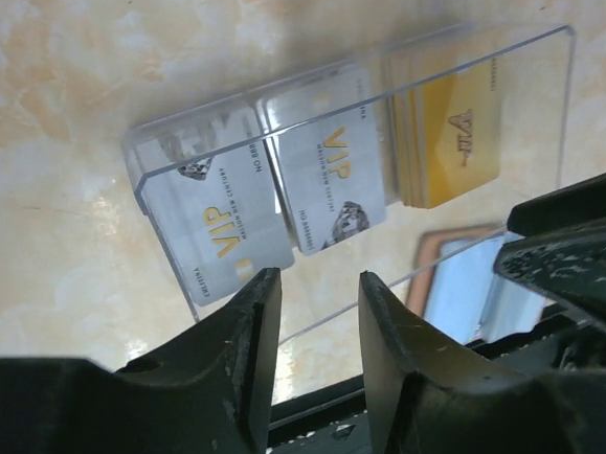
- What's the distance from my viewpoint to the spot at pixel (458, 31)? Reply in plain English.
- The distance between the lens and the spot at pixel (458, 31) is 0.243m.
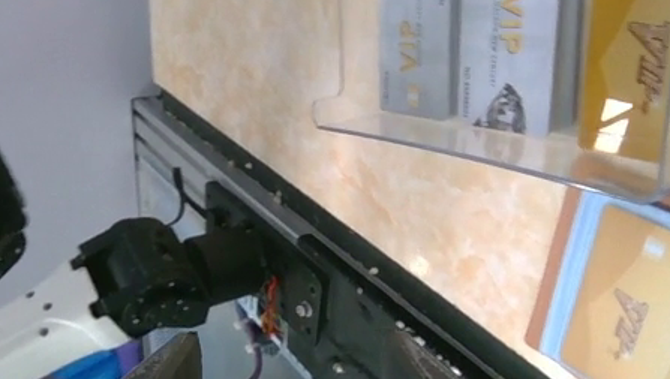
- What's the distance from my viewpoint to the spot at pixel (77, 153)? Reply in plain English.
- The distance between the lens and the spot at pixel (77, 153) is 0.766m.
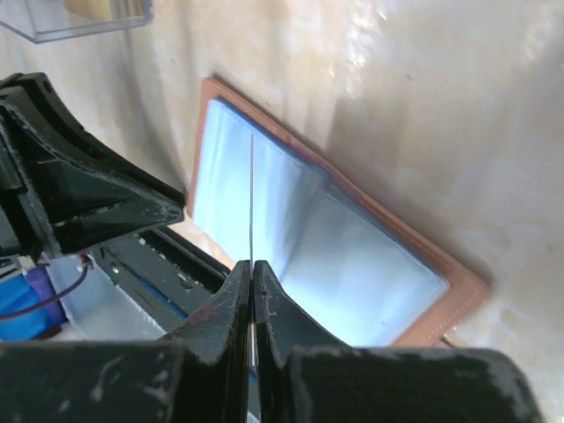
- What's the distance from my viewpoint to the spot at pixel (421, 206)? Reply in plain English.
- The distance between the lens and the spot at pixel (421, 206) is 0.146m.
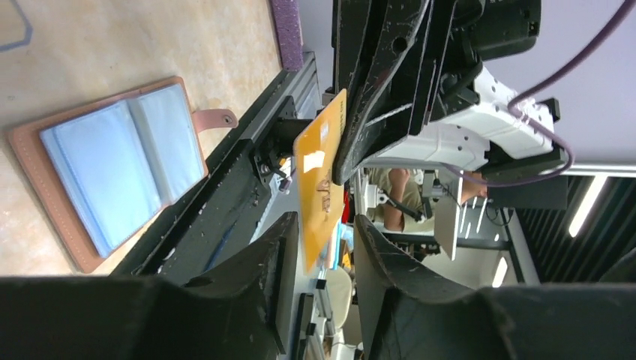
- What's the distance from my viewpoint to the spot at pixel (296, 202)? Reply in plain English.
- The distance between the lens and the spot at pixel (296, 202) is 0.671m.
